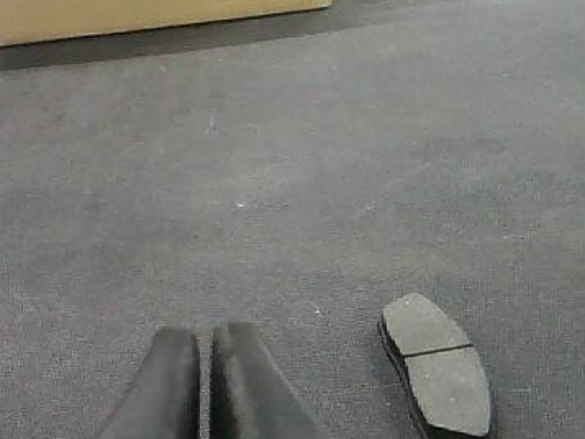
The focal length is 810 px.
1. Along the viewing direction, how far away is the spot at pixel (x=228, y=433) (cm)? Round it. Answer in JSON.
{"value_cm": 10}
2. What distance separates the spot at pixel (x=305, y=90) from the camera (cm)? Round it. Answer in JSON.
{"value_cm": 77}
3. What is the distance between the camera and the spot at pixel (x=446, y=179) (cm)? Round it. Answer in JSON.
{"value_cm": 57}
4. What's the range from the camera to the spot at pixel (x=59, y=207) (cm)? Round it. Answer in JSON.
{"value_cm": 59}
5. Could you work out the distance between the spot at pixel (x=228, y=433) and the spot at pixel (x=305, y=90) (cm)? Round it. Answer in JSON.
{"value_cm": 69}
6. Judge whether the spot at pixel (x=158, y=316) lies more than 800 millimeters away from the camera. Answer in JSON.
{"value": false}
